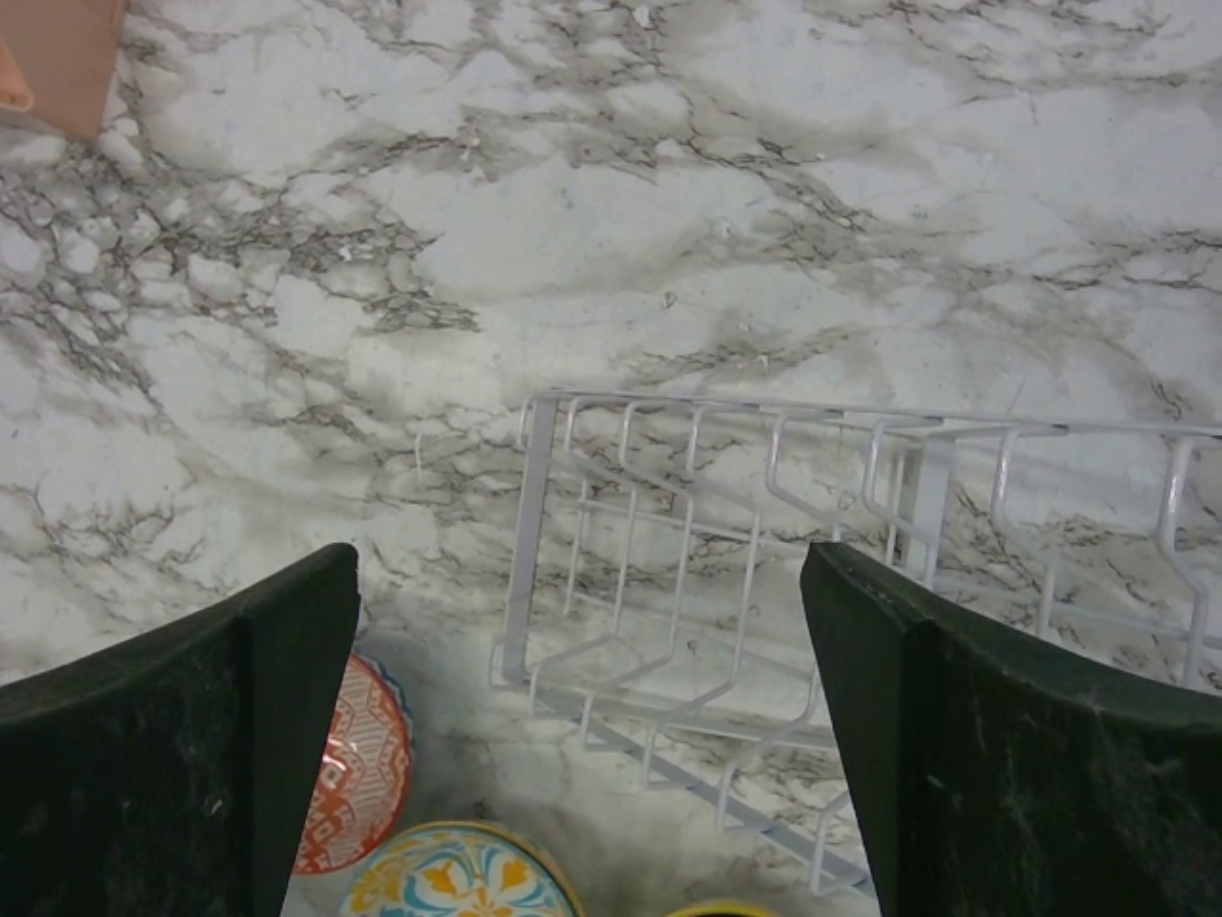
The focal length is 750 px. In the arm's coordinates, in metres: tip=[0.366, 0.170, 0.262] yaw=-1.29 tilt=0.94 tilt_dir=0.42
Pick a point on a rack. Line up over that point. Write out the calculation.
Rack: at (673, 514)
Spot straight below the gripper: (676, 516)
Offset right in the picture ≈ -0.002 m
Offset up in the picture ≈ 0.001 m
Picture right, in the arm's axes = (cos(yaw), sin(yaw)) = (cos(-1.29), sin(-1.29)) = (0.277, -0.961)
Picture up, in the arm's axes = (-sin(yaw), cos(yaw)) = (0.961, 0.277)
Move = offset right × picture right + offset up × picture up = -0.002 × (0.277, -0.961) + 0.001 × (0.961, 0.277) = (0.000, 0.002) m
New position = tip + move = (0.366, 0.170) + (0.000, 0.002) = (0.366, 0.172) m
Length of the move = √(0.000² + 0.002²) = 0.002 m
Lined up before the move (within 0.02 m)? 0.002 < 0.02, so yes
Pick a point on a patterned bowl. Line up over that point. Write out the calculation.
Patterned bowl: at (358, 797)
Spot straight below the gripper: (676, 516)
Offset right in the picture ≈ -0.153 m
Offset up in the picture ≈ -0.137 m
Picture right, in the arm's axes = (cos(yaw), sin(yaw)) = (cos(-1.29), sin(-1.29)) = (0.277, -0.961)
Picture up, in the arm's axes = (-sin(yaw), cos(yaw)) = (0.961, 0.277)
Move = offset right × picture right + offset up × picture up = -0.153 × (0.277, -0.961) + (-0.137) × (0.961, 0.277) = (-0.174, 0.109) m
New position = tip + move = (0.366, 0.170) + (-0.174, 0.109) = (0.192, 0.279) m
Length of the move = √((-0.174)² + 0.109²) = 0.205 m
Lined up before the move (within 0.02 m)? 0.205 ≥ 0.02, so no
